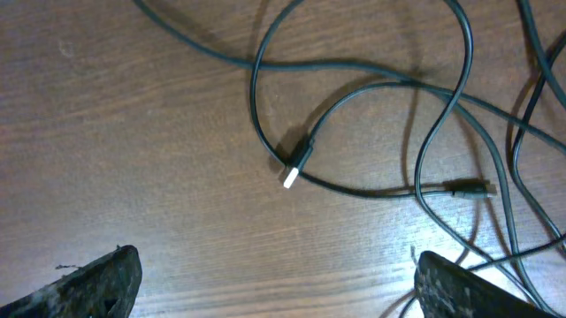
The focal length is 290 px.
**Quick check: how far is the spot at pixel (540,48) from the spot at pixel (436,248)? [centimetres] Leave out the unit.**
14.1

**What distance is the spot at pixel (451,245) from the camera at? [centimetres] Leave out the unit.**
20.1

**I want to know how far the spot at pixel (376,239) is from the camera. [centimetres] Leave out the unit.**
20.3

